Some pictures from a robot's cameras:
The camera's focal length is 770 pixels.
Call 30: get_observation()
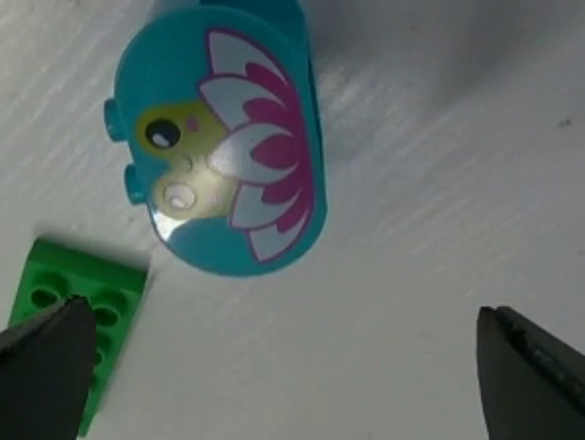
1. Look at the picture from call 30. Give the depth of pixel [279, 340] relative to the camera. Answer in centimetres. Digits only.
22.8
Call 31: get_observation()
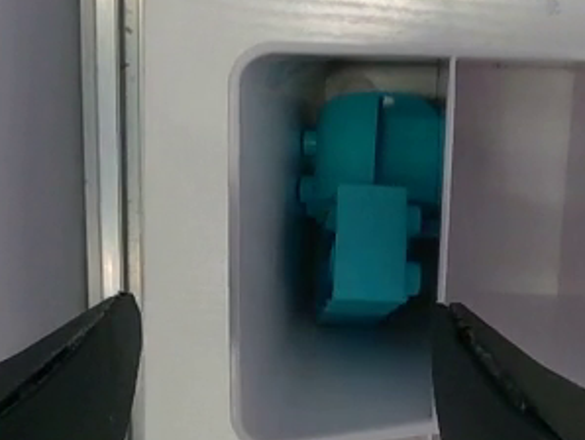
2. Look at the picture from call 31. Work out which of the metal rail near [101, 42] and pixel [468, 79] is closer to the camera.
pixel [468, 79]
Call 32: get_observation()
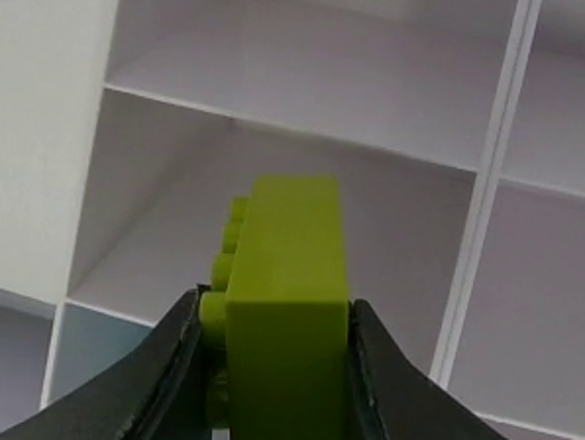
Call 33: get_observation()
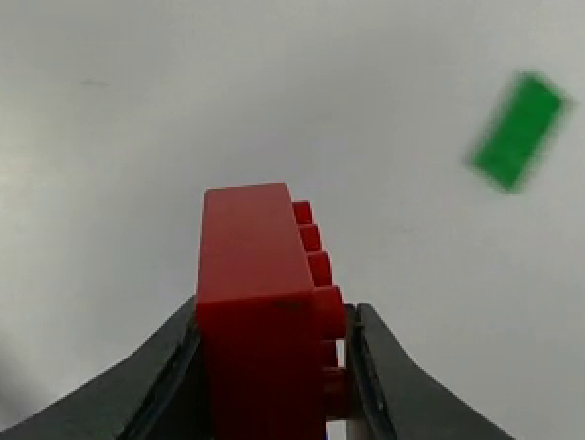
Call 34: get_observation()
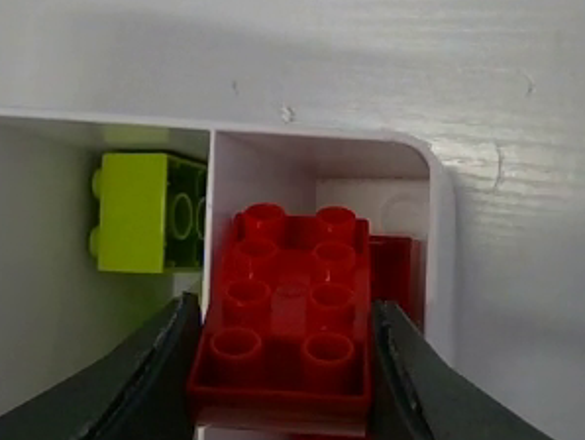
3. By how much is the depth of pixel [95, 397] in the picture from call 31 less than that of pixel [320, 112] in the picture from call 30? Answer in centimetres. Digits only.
6.1
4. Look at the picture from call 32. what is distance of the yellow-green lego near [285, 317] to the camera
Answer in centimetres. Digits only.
12.3
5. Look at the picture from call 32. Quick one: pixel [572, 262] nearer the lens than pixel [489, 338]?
no
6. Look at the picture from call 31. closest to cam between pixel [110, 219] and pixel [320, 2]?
pixel [320, 2]
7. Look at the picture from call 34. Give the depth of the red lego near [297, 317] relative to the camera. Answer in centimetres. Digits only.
14.1
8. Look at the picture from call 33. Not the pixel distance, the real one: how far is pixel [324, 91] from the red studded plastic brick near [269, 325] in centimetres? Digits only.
28.5
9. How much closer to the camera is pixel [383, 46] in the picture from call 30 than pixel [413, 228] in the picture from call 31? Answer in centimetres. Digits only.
3.6
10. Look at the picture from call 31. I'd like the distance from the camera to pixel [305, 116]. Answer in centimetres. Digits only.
25.0
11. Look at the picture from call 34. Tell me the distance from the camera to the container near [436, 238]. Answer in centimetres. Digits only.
18.1
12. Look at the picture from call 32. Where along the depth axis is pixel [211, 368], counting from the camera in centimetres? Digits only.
12.5
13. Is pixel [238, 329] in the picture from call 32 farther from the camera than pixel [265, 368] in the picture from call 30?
no
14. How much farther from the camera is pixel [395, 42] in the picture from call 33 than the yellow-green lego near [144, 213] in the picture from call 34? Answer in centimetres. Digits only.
20.2
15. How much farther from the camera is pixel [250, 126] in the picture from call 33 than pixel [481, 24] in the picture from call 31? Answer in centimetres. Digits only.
10.3
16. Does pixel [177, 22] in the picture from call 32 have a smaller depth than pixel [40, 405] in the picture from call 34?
no
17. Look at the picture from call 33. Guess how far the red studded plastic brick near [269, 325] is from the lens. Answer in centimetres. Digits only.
12.5
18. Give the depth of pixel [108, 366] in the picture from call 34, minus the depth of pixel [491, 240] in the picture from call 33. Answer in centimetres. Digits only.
-31.9
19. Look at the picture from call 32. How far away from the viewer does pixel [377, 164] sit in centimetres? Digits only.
27.2
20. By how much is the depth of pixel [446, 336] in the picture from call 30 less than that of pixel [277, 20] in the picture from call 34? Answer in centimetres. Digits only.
3.8
